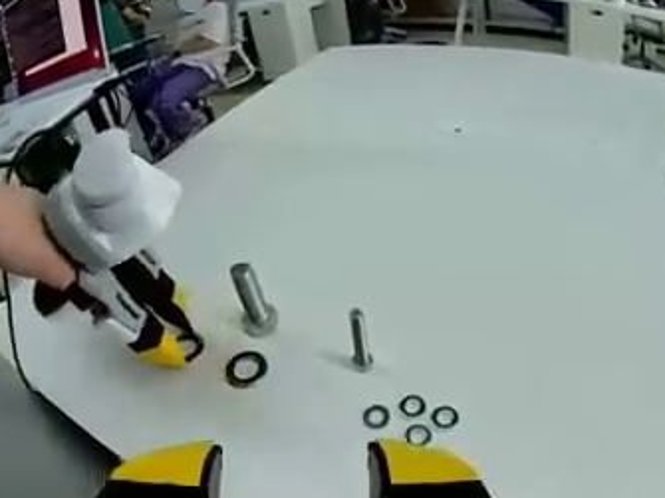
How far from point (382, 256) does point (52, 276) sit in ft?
0.969

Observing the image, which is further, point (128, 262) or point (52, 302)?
point (52, 302)

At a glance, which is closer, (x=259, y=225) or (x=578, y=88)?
(x=259, y=225)

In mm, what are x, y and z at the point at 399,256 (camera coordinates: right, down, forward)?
(67, 8, 410)

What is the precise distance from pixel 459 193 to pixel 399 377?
0.855 feet

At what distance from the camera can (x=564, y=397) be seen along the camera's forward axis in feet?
0.864

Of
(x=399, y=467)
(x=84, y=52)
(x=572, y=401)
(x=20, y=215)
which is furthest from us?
(x=84, y=52)

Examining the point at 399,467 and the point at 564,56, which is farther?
the point at 564,56

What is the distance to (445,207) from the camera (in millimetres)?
464

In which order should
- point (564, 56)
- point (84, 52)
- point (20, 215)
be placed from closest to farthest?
point (20, 215), point (84, 52), point (564, 56)

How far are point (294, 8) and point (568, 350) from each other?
382.6 centimetres

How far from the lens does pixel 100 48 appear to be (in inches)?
22.75

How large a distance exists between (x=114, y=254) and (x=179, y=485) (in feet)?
0.634

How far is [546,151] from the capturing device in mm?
534

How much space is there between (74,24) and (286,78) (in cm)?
53.2

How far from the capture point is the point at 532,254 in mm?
384

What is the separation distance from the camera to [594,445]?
22.8 centimetres

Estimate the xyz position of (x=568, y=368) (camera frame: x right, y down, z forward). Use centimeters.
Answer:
(18.7, 9.0, 28.2)

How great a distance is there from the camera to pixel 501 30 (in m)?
4.313

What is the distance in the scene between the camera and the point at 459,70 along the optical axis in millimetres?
855

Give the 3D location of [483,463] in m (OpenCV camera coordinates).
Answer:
(0.104, 0.139, 0.240)

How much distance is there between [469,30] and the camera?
14.585 ft

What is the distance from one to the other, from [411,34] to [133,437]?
509.7 centimetres
